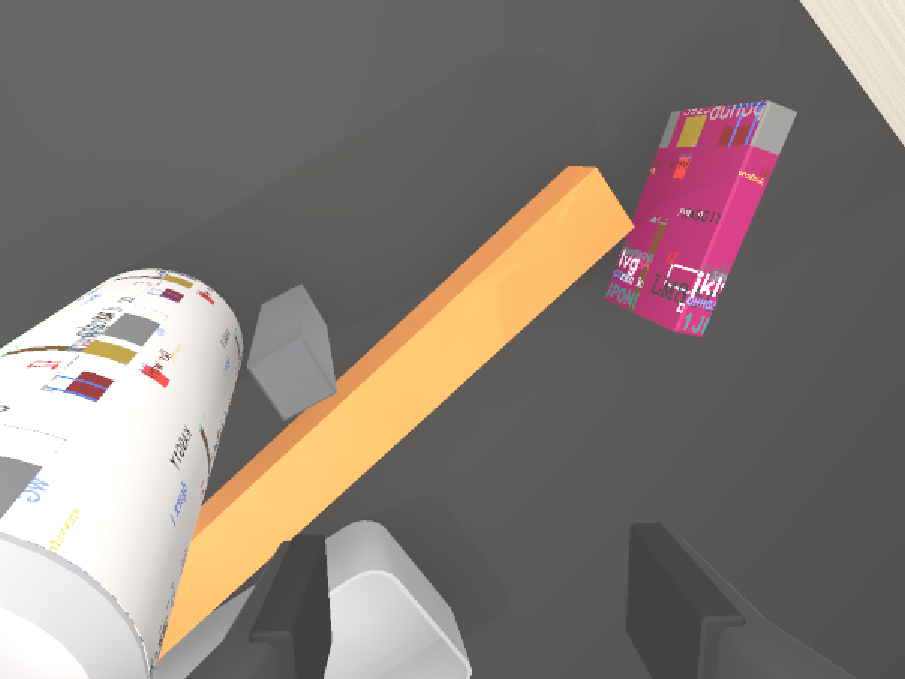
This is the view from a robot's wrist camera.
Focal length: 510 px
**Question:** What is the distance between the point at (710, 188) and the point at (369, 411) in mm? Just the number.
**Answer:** 138

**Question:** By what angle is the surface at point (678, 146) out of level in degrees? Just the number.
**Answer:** 90

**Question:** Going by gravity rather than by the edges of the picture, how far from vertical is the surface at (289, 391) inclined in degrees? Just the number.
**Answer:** 90

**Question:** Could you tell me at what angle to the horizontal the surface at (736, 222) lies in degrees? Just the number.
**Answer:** 0

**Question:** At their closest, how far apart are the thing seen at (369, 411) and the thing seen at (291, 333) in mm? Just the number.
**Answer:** 19

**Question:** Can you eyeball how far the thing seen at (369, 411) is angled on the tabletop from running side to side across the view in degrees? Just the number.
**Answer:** 40

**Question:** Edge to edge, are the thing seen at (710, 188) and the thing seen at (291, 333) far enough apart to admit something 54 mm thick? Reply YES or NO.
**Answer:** YES

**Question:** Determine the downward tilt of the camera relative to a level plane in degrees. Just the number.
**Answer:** 65

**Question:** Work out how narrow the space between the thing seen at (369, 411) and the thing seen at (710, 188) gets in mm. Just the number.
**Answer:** 11

